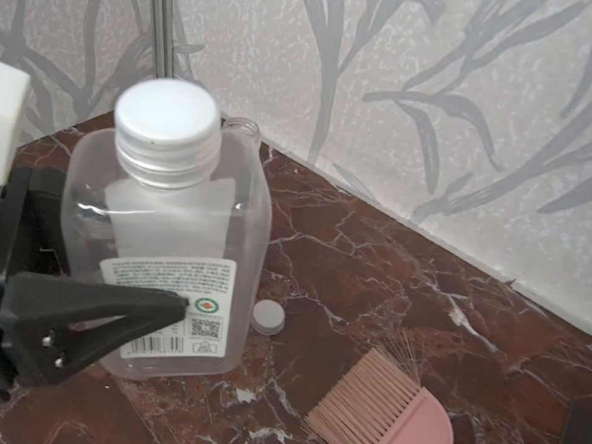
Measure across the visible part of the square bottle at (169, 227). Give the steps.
Actual span ≈ 8.4 cm
Opposite edges: (64, 234), (271, 221)
Span in the image = √((271 − 64)² + (234 − 221)²) = 207 px
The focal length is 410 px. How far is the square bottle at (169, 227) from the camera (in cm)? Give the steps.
Depth = focal length × actual span ÷ span in the image = 410 × 8.4 ÷ 207 = 16.6 cm
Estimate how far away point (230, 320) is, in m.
0.21
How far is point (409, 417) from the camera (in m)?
0.42
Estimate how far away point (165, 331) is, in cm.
21.7
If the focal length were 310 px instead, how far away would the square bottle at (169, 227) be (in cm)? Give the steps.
Depth = focal length × actual span ÷ span in the image = 310 × 8.4 ÷ 207 = 12.6 cm
